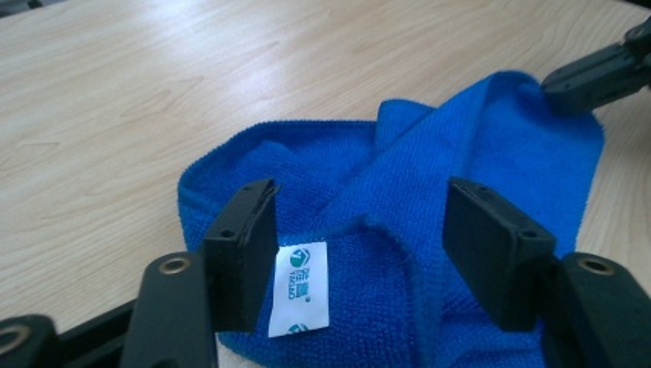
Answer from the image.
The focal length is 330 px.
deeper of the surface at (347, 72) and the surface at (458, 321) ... the surface at (347, 72)
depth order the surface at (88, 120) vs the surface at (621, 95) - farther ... the surface at (88, 120)
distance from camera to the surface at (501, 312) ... 2.8 inches
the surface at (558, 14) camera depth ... 12.7 inches
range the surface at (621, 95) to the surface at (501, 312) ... 7.1 inches
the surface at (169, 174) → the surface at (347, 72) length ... 5.7 inches
